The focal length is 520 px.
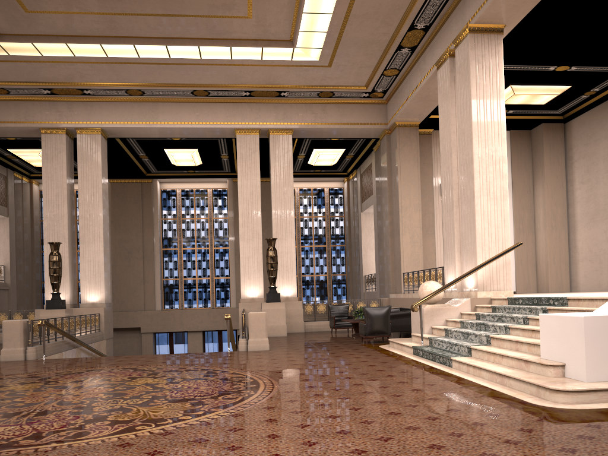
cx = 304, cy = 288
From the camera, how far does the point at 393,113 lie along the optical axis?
52.0 ft

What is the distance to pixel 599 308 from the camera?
6126 millimetres

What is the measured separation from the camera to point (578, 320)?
17.6 feet

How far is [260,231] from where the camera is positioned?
16241mm

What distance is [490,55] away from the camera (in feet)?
34.0

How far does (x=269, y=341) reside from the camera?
43.4 feet

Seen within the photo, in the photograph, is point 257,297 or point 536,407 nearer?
point 536,407

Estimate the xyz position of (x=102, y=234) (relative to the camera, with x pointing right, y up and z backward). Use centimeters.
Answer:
(-607, 162, -1575)

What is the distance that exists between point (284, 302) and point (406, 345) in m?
5.59

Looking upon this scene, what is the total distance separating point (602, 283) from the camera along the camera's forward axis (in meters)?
15.1

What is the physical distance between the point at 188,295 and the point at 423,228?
11.2 meters

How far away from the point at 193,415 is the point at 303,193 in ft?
64.5

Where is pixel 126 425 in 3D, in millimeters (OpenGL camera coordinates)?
(-1591, -1233, -4696)

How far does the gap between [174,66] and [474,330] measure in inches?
413

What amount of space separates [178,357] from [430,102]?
32.1 feet

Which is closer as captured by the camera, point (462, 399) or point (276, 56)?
point (462, 399)

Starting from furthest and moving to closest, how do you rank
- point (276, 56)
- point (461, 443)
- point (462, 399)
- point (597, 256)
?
point (597, 256) → point (276, 56) → point (462, 399) → point (461, 443)

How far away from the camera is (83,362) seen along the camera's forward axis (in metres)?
9.72

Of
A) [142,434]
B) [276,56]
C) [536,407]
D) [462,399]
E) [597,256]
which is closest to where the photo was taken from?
[142,434]

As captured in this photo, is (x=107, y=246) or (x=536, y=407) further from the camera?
(x=107, y=246)

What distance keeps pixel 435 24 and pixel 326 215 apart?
40.7 ft

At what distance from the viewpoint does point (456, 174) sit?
37.2 ft

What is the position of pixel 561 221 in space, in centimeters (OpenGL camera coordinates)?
(816, 210, -1656)
